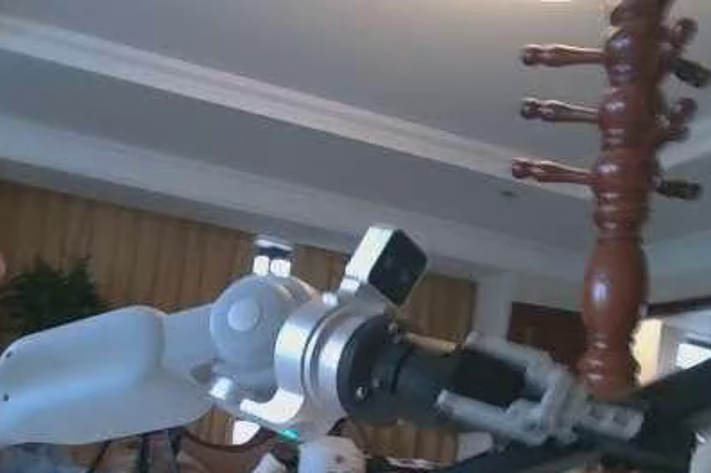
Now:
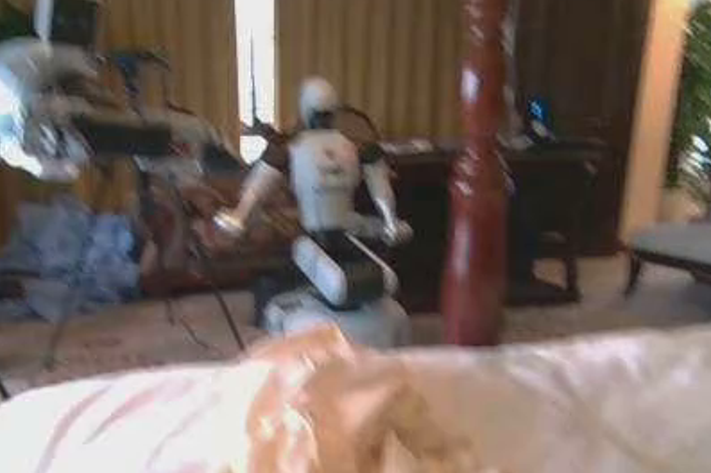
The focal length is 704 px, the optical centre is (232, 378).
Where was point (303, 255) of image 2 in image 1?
out of view
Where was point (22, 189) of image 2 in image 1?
hidden
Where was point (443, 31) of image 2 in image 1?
hidden
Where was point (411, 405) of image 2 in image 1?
out of view
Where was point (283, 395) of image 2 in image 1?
out of view
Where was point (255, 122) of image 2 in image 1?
hidden
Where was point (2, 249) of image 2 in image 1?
out of view
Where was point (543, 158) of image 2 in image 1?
out of view
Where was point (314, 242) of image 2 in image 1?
out of view
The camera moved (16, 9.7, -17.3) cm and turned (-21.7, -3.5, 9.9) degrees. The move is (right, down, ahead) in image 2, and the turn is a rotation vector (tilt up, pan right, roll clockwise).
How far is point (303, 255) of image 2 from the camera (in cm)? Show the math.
Match in image 1: out of view, so can't triangulate
Depth by eye ≈ 294.2 cm
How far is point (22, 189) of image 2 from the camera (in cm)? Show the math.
Match in image 1: hidden, so can't triangulate
Depth by eye ≈ 446.8 cm
